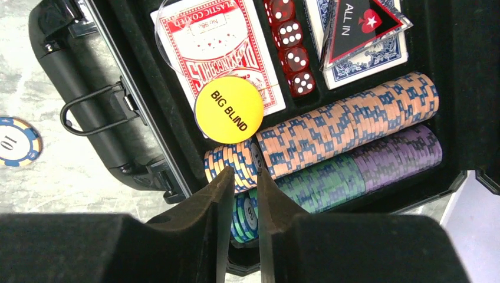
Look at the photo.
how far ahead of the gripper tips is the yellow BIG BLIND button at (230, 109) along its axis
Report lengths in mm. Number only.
50
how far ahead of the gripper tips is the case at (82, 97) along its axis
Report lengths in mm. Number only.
50
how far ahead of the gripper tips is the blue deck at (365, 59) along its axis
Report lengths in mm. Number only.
88
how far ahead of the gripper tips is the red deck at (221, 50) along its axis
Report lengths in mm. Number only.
73
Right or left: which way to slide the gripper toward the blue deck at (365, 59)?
right
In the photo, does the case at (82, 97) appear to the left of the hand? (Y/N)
Y
